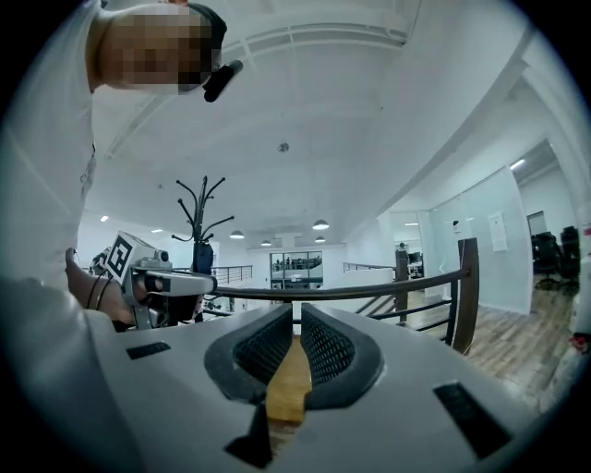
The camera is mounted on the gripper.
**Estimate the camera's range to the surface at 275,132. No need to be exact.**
Roughly 232 centimetres.

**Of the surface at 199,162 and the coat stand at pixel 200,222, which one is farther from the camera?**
The surface at 199,162.

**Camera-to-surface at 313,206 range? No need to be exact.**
Roughly 558 centimetres.

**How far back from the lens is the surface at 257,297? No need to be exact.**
Roughly 99 centimetres.

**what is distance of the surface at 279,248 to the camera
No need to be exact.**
Roughly 716 centimetres.

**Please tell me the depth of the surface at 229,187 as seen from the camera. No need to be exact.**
Roughly 399 centimetres.

